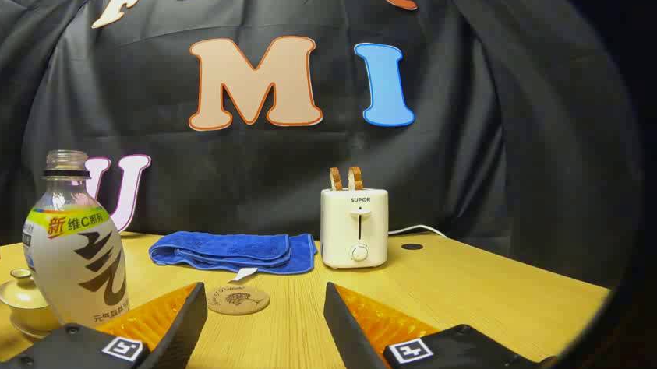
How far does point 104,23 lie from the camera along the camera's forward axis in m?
0.482

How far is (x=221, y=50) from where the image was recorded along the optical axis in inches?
23.63

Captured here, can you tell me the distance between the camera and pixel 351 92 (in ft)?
2.169

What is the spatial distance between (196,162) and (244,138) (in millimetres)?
159

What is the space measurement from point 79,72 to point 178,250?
91.8 centimetres

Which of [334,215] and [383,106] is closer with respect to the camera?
[334,215]

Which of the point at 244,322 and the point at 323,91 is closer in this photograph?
the point at 244,322

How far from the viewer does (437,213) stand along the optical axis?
0.720m

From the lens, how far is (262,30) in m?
0.621

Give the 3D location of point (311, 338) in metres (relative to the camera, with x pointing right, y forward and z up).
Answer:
(-0.008, 0.230, -0.195)

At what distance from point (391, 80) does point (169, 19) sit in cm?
79.1

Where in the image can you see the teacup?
(28,307)

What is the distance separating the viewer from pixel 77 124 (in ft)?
1.694

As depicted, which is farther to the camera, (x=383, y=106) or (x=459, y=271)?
(x=383, y=106)

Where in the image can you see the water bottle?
(75, 247)

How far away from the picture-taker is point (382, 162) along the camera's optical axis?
685 mm

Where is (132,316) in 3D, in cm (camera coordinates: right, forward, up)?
(-8.9, 7.6, -7.6)

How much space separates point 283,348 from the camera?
0.207m

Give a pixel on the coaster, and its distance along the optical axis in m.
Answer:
[238, 299], 0.307 m

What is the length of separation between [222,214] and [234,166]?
16.4 centimetres
